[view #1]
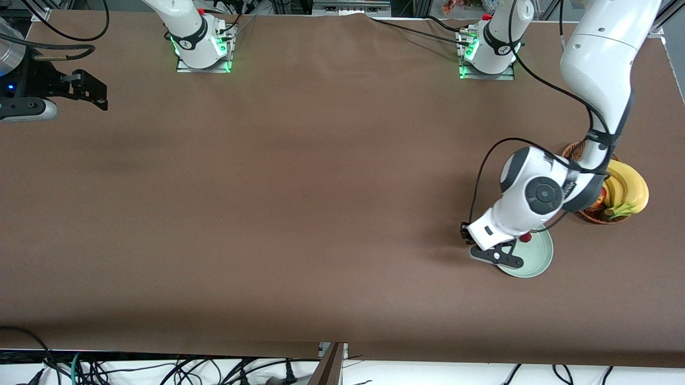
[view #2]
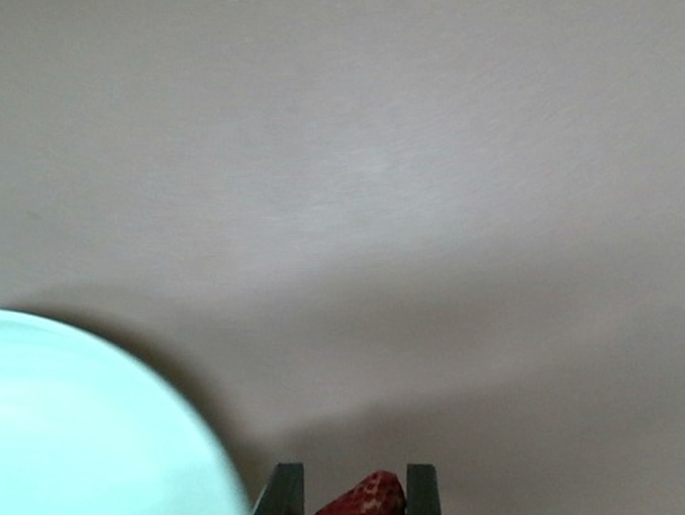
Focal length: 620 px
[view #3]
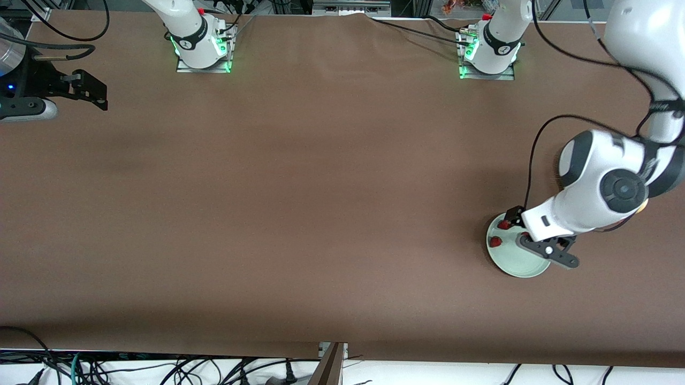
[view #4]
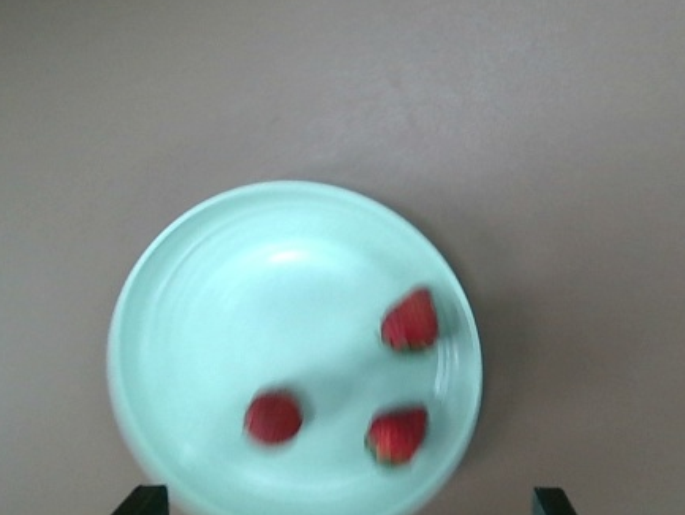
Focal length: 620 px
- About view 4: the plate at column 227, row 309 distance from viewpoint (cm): 34.8
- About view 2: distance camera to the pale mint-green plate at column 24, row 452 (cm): 24.6
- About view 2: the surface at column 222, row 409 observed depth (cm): 24.4
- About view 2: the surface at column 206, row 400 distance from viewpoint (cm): 24.5
